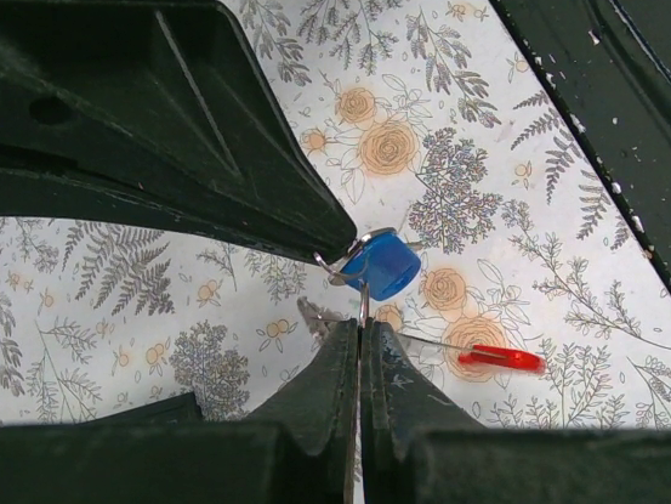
(1) The surface at (183, 281) or the keys seen at (382, 265): which one is nearer the camera?
Solution: the keys seen at (382, 265)
(2) i need the depth for the surface at (659, 358)
Solution: Roughly 276 mm from the viewpoint.
(3) Looking at this photo, would you say the surface at (158, 109) is nearer to the camera than the surface at (97, 288)? True or false?
Solution: True.
